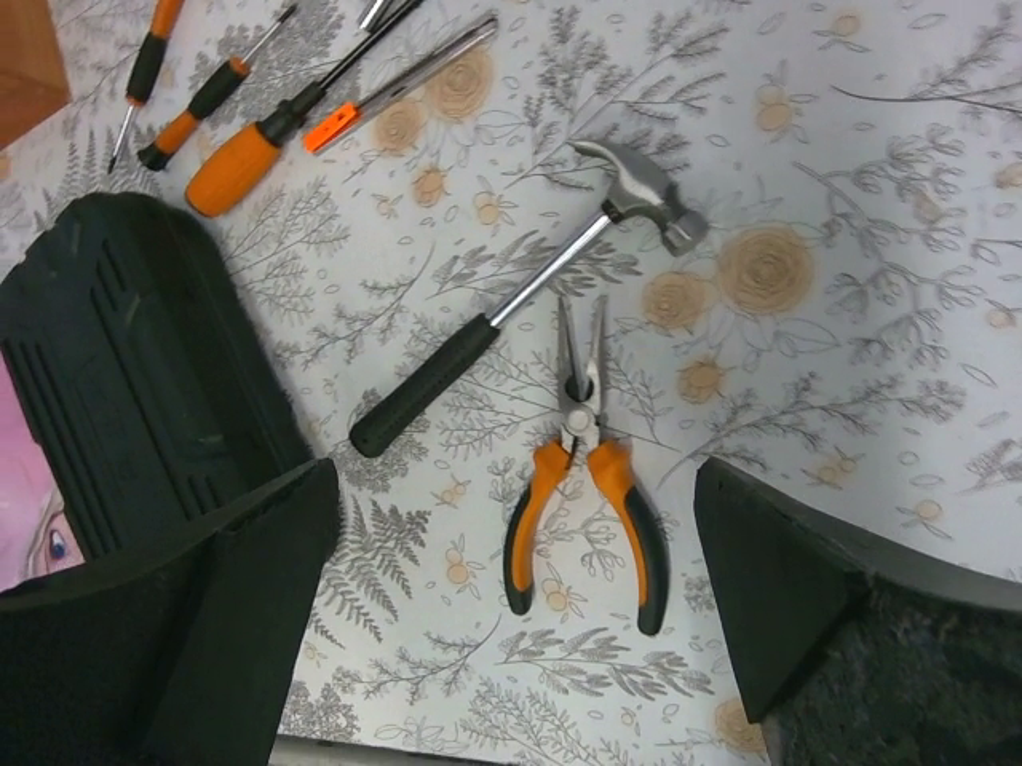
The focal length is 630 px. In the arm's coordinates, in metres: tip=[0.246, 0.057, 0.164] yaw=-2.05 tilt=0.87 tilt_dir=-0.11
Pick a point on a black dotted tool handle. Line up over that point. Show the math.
Black dotted tool handle: pixel (392, 415)
Where the gripper would land: (649, 404)
Error right in the image ≈ -0.134 m
Error up in the image ≈ -0.010 m
Image right, in the arm's axes = (cos(yaw), sin(yaw)) = (cos(-2.05), sin(-2.05)) = (-0.461, -0.887)
Image up, in the arm's axes = (-sin(yaw), cos(yaw)) = (0.887, -0.461)
Move = error right * image right + error up * image up = -0.134 * (-0.461, -0.887) + (-0.010) * (0.887, -0.461) = (0.053, 0.123) m
Target = tip + move = (0.246, 0.057) + (0.053, 0.123) = (0.299, 0.180) m
Distance to move = sqrt(0.053^2 + 0.123^2) = 0.134 m
Lined up before moving (within 0.02 m)? 0.134 >= 0.02, so no
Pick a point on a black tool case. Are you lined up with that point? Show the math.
Black tool case: pixel (162, 418)
Where the gripper would land: (649, 404)
Error right in the image ≈ -0.241 m
Error up in the image ≈ -0.010 m
Image right, in the arm's axes = (cos(yaw), sin(yaw)) = (cos(-2.05), sin(-2.05)) = (-0.461, -0.887)
Image up, in the arm's axes = (-sin(yaw), cos(yaw)) = (0.887, -0.461)
Move = error right * image right + error up * image up = -0.241 * (-0.461, -0.887) + (-0.010) * (0.887, -0.461) = (0.102, 0.218) m
Target = tip + move = (0.246, 0.057) + (0.102, 0.218) = (0.348, 0.275) m
Distance to move = sqrt(0.102^2 + 0.218^2) = 0.241 m
Lined up (within 0.02 m)? 0.241 >= 0.02, so no
